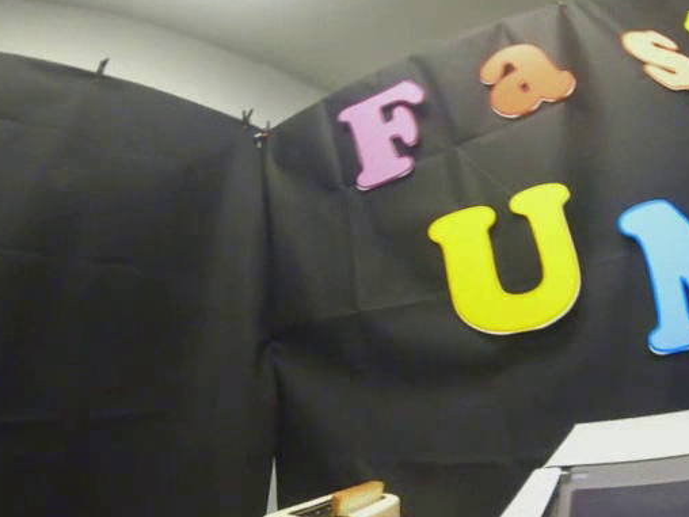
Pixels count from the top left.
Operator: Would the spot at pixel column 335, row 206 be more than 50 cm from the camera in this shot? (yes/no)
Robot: yes
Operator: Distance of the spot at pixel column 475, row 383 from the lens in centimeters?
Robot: approx. 79.5 cm
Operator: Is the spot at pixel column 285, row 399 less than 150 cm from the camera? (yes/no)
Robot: yes
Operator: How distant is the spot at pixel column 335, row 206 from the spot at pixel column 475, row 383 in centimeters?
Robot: approx. 60.3 cm
